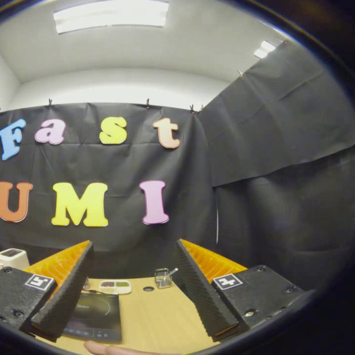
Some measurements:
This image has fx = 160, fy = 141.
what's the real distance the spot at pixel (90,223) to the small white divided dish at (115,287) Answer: Approx. 46.4 cm.
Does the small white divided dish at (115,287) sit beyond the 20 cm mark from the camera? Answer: Yes.
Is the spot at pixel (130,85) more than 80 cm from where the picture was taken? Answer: Yes.
